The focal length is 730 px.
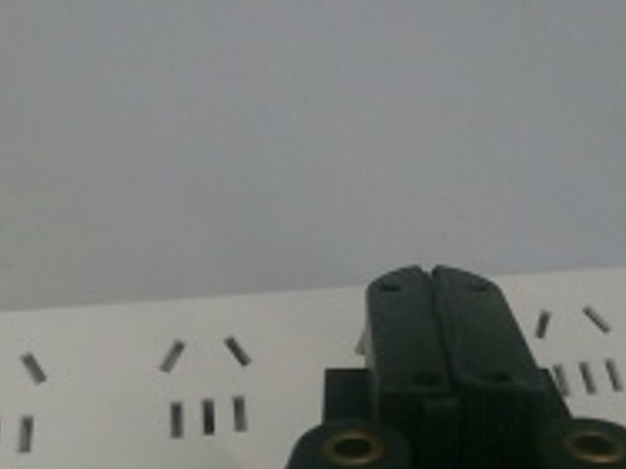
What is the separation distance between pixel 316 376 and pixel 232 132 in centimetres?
10.2

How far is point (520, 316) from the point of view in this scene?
164 millimetres

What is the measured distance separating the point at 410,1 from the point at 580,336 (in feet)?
0.513

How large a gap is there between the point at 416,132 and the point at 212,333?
0.365ft

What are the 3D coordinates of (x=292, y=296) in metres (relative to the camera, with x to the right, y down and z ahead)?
(-0.004, 0.014, 0.163)

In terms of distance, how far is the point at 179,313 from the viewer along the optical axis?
158 mm

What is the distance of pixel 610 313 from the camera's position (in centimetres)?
16.7

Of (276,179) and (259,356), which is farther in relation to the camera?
(276,179)

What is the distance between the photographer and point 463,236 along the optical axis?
21.5 cm

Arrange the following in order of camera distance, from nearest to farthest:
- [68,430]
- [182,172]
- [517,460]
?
1. [517,460]
2. [68,430]
3. [182,172]

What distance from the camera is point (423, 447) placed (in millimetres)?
77

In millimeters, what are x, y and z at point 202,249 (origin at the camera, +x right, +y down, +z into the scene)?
(-31, 4, 205)

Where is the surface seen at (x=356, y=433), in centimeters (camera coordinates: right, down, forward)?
(0.5, 2.1, 7.4)

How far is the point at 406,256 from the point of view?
209 mm

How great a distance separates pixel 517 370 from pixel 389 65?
18.7cm

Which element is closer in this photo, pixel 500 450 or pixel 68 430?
pixel 500 450

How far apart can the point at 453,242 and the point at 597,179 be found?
2.24 inches

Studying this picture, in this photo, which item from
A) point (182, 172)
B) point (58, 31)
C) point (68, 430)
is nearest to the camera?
point (68, 430)

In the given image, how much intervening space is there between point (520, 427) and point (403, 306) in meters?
0.028

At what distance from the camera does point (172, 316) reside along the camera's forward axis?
0.518 feet

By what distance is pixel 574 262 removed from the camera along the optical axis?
213mm

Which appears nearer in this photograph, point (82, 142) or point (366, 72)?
point (82, 142)

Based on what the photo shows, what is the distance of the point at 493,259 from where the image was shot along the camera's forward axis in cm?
21.1
